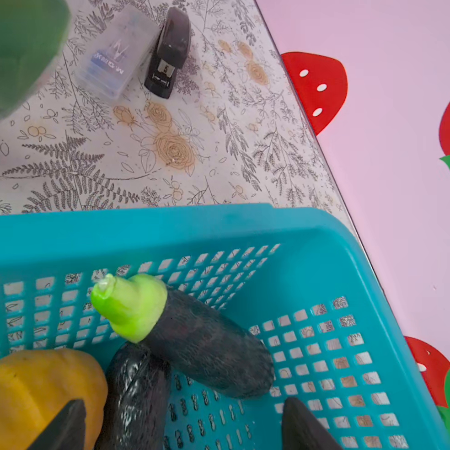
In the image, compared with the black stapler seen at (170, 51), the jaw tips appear lower.
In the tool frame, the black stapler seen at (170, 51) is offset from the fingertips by 0 in left, 4 in up and 11 in forward.
